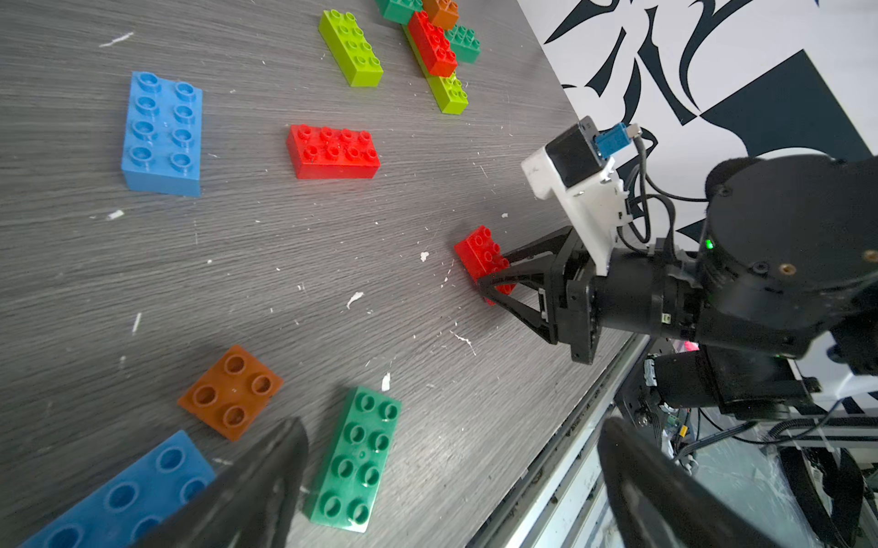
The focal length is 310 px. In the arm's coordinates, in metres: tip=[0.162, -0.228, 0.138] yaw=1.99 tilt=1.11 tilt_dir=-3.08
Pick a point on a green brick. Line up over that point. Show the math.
Green brick: pixel (354, 457)
Where the gripper would land: (338, 443)
Offset right in the image ≈ 0.011 m
Offset up in the image ≈ -0.006 m
Image right, in the arm's axes = (cos(yaw), sin(yaw)) = (cos(1.99), sin(1.99)) = (-0.407, 0.913)
Image up, in the arm's axes = (-sin(yaw), cos(yaw)) = (-0.913, -0.407)
Move = offset right * image right + offset up * image up = 0.011 * (-0.407, 0.913) + (-0.006) * (-0.913, -0.407) = (0.001, 0.012) m
Goal = tip + move = (0.162, -0.228) + (0.001, 0.012) = (0.163, -0.216) m
Length of the move = sqrt(0.001^2 + 0.012^2) = 0.012 m
Lined up to begin with (within 0.02 m)? 0.012 < 0.02, so yes
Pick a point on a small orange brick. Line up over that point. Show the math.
Small orange brick: pixel (231, 392)
Where the gripper would land: (338, 443)
Offset right in the image ≈ -0.057 m
Offset up in the image ≈ 0.020 m
Image right, in the arm's axes = (cos(yaw), sin(yaw)) = (cos(1.99), sin(1.99)) = (-0.407, 0.913)
Image up, in the arm's axes = (-sin(yaw), cos(yaw)) = (-0.913, -0.407)
Move = offset right * image right + offset up * image up = -0.057 * (-0.407, 0.913) + 0.020 * (-0.913, -0.407) = (0.005, -0.060) m
Goal = tip + move = (0.162, -0.228) + (0.005, -0.060) = (0.167, -0.288) m
Length of the move = sqrt(0.005^2 + (-0.060)^2) = 0.060 m
Lined up to begin with (within 0.02 m)? 0.060 >= 0.02, so no
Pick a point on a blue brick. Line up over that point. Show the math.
Blue brick: pixel (124, 493)
Where the gripper would land: (338, 443)
Offset right in the image ≈ -0.082 m
Offset up in the image ≈ -0.017 m
Image right, in the arm's axes = (cos(yaw), sin(yaw)) = (cos(1.99), sin(1.99)) = (-0.407, 0.913)
Image up, in the arm's axes = (-sin(yaw), cos(yaw)) = (-0.913, -0.407)
Move = offset right * image right + offset up * image up = -0.082 * (-0.407, 0.913) + (-0.017) * (-0.913, -0.407) = (0.049, -0.068) m
Goal = tip + move = (0.162, -0.228) + (0.049, -0.068) = (0.211, -0.296) m
Length of the move = sqrt(0.049^2 + (-0.068)^2) = 0.084 m
Lined up to begin with (within 0.02 m)? 0.084 >= 0.02, so no
